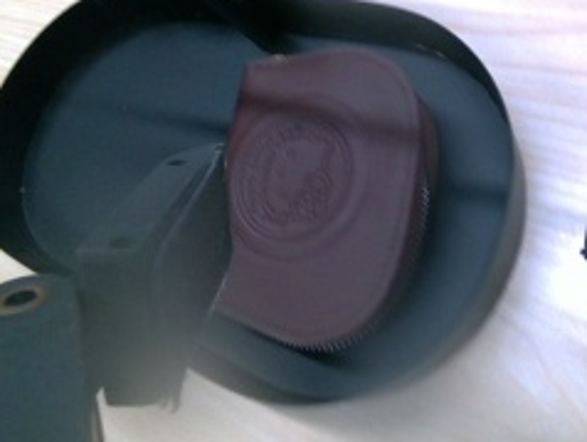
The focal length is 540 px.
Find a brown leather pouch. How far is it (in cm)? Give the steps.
Position in the image: (331, 139)
Edges: (323, 350), (337, 51)
Span in pixels = √((337 - 323)² + (350 - 51)²) = 299 px
True span ≈ 10.6 cm
Depth = focal length × true span / span in pixels = 540 × 10.6 / 299 = 19.1 cm
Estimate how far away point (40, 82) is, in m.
0.319
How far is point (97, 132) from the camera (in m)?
0.299
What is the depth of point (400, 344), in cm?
18.8
